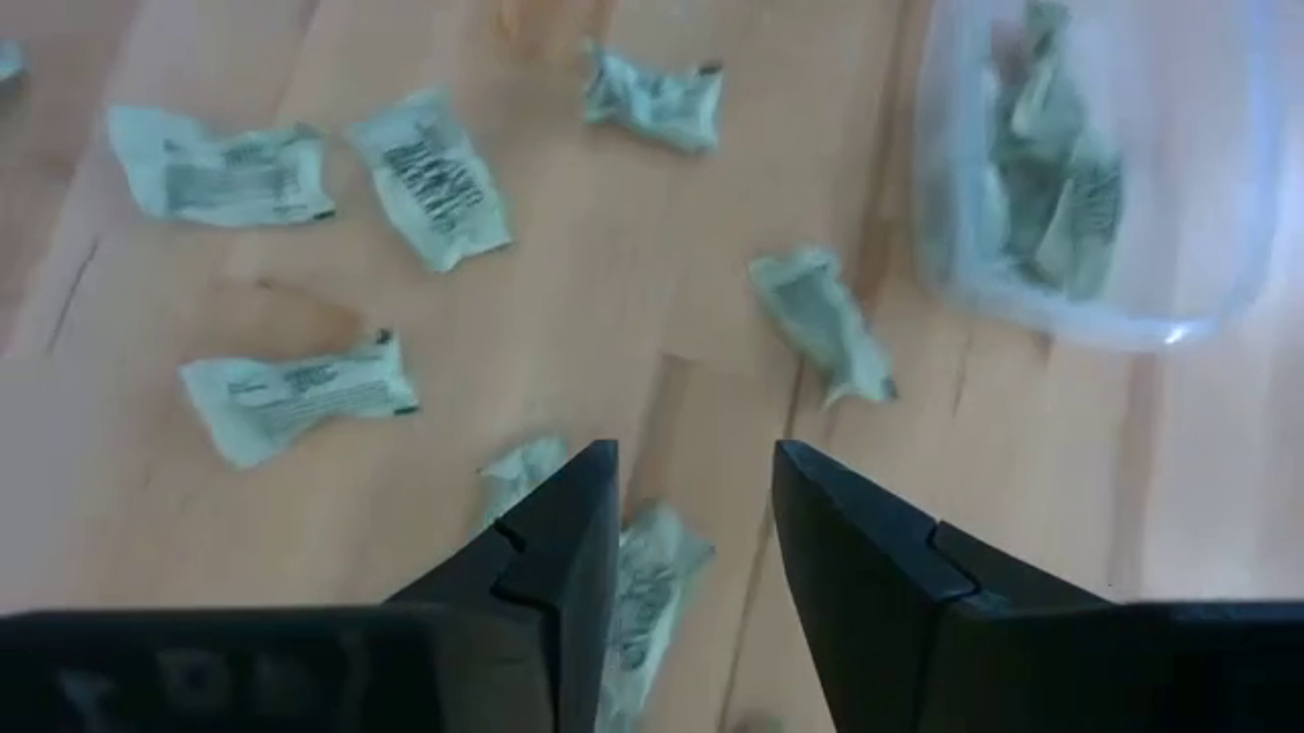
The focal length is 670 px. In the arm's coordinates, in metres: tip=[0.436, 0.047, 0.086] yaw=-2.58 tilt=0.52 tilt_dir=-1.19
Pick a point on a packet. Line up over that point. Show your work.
Packet: pixel (650, 577)
Spot straight below the gripper: (649, 473)
Offset right in the image ≈ 0.000 m
Offset up in the image ≈ -0.028 m
Image right, in the arm's axes = (cos(yaw), sin(yaw)) = (cos(-2.58), sin(-2.58)) = (-0.846, -0.533)
Image up, in the arm's axes = (-sin(yaw), cos(yaw)) = (0.533, -0.846)
Move = offset right × image right + offset up × image up = 0.000 × (-0.846, -0.533) + (-0.028) × (0.533, -0.846) = (-0.015, 0.024) m
Goal = tip + move = (0.436, 0.047) + (-0.015, 0.024) = (0.421, 0.071) m
Distance to move = √((-0.015)² + 0.024²) = 0.028 m
Lined up before the move (within 0.02 m)? 0.028 ≥ 0.02, so no
